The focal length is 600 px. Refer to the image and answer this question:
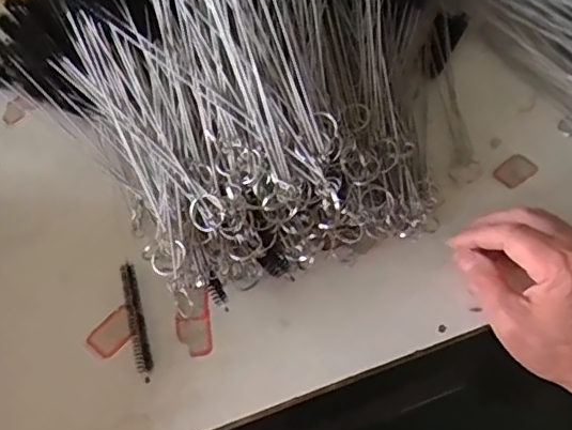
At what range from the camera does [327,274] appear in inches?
16.85

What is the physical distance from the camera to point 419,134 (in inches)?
18.70

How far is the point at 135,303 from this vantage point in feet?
1.352

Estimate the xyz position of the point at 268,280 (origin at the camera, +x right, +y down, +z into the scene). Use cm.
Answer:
(-1.2, 4.6, 41.9)

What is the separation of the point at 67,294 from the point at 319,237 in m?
0.182

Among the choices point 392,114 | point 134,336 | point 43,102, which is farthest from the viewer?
point 43,102

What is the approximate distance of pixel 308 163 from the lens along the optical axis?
1.327ft

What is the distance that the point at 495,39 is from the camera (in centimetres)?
53.4

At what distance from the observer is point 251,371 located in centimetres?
39.8

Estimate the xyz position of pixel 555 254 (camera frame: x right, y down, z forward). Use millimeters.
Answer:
(166, 24, 371)

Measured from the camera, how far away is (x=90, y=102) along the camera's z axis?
18.85 inches

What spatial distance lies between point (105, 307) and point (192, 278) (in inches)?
2.54

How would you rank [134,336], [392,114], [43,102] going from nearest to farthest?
[134,336], [392,114], [43,102]

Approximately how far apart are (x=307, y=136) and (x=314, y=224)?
0.061m

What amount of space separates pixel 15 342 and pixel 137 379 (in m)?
0.095

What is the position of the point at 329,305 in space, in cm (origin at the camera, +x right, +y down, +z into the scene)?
(3.1, 6.3, 41.9)

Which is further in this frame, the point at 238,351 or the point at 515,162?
the point at 515,162

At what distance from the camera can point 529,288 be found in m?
0.386

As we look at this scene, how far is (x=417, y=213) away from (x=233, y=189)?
5.18 inches

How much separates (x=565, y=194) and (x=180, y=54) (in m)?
0.315

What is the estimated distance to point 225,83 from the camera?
1.426 ft

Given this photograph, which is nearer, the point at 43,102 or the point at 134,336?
the point at 134,336

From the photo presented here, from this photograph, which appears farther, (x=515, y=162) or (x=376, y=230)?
(x=515, y=162)
